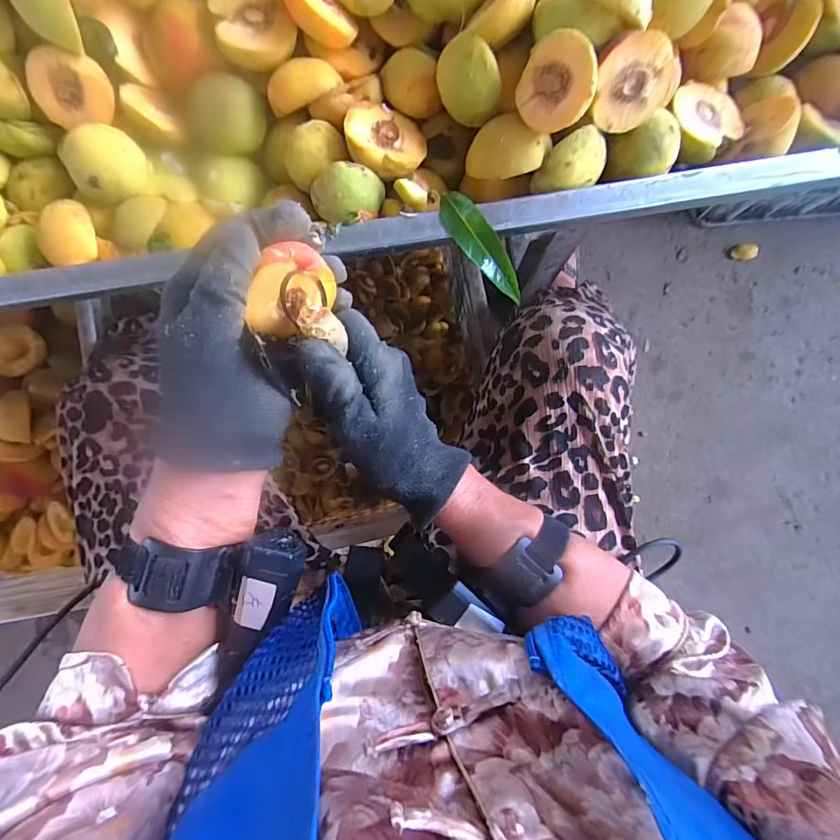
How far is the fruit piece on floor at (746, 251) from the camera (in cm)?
74.6
